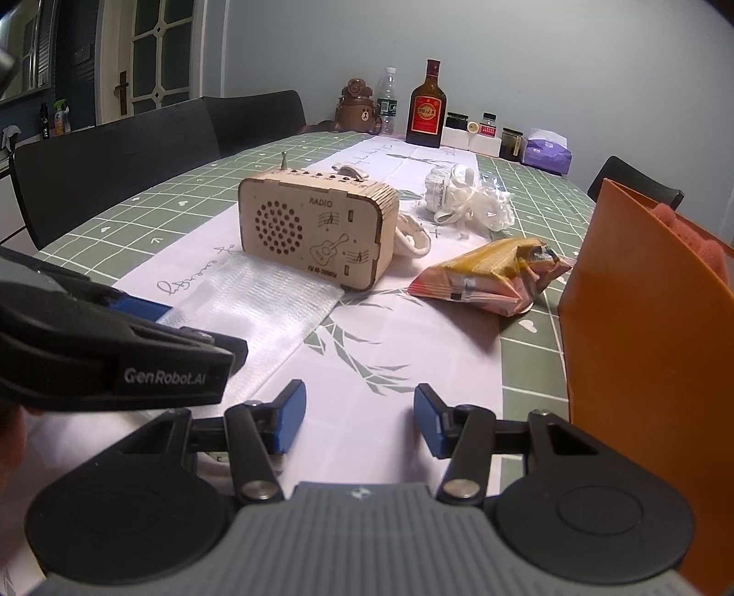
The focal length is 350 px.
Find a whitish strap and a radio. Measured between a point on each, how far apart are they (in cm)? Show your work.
Whitish strap: at (413, 239), depth ~ 27.1 cm
Radio: at (317, 232), depth ~ 23.2 cm
Offset in the image plane ~ 7.2 cm
Depth offset = 27.1 - 23.2 = 3.9 cm
Total distance = sqrt(offset in the image plane**2 + depth offset**2) = sqrt(7.2**2 + 3.9**2) = 8.2 cm
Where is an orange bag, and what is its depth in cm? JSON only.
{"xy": [642, 330], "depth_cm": 11.4}
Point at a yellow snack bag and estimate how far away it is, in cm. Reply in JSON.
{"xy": [491, 278], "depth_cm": 20.6}
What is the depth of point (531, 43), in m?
0.716
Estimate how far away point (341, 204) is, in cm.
21.5
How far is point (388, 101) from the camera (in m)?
0.927
